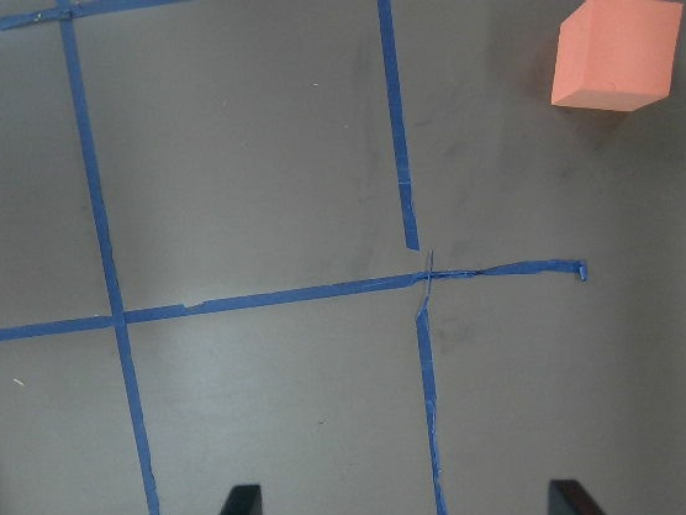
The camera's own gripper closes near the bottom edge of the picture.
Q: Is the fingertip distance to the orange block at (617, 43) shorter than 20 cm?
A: no
